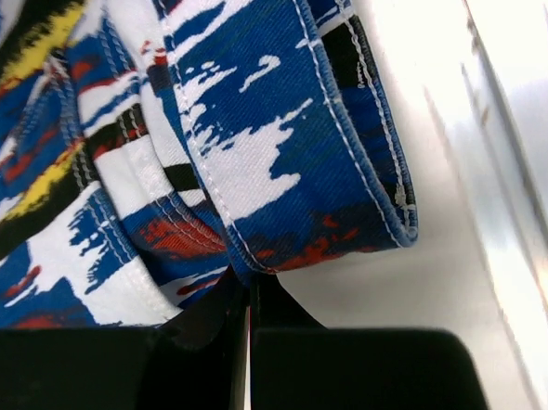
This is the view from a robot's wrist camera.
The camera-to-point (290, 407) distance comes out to 29 mm.
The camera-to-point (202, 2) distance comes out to 106 mm.
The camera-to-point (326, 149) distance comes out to 96 mm.
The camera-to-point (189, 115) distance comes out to 106 mm.
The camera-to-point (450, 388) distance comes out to 30 mm.
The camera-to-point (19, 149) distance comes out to 181 mm.
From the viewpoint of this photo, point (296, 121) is 98 mm away.
